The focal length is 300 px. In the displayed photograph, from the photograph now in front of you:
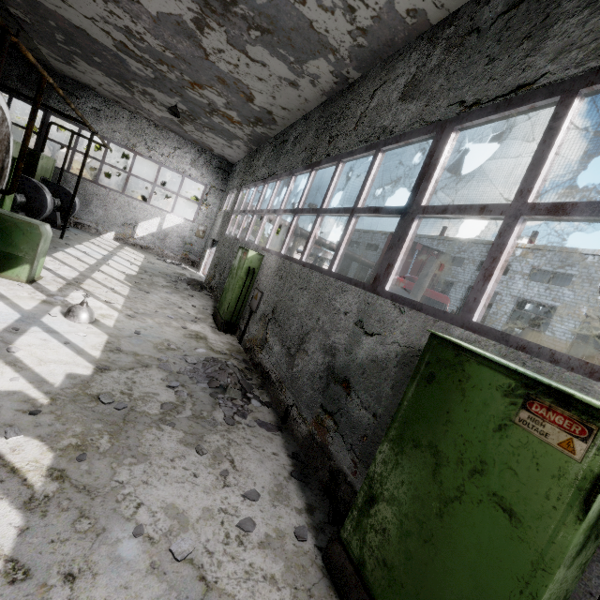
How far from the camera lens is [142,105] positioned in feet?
47.1

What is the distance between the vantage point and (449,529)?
209 centimetres

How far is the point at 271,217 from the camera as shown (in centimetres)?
2138

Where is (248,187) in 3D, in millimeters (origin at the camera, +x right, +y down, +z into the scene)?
(-2245, -4963, 13180)

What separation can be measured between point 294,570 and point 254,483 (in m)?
1.01

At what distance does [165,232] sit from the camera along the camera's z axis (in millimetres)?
18188

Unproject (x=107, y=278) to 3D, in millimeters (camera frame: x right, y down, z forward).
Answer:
(-5985, -655, 9320)

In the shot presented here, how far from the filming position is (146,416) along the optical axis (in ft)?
13.0

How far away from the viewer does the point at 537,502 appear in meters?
1.74

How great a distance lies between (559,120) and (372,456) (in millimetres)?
3801

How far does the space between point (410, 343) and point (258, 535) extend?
2.50 meters

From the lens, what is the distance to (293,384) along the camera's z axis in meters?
5.25

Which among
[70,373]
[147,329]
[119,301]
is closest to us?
[70,373]

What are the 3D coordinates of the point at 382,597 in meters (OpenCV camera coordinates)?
(0.65, 2.33, 2.35)

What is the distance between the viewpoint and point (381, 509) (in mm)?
2580

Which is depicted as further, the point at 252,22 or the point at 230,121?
the point at 230,121

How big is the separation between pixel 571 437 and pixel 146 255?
18206mm

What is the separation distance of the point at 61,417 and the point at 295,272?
4.49m

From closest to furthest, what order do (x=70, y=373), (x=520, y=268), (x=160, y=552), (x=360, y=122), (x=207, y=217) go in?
(x=160, y=552) → (x=70, y=373) → (x=360, y=122) → (x=207, y=217) → (x=520, y=268)

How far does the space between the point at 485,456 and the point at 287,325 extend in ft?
14.4

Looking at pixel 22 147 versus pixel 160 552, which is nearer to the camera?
pixel 160 552

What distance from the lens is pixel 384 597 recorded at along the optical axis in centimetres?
233

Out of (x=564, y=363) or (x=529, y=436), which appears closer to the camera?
(x=529, y=436)
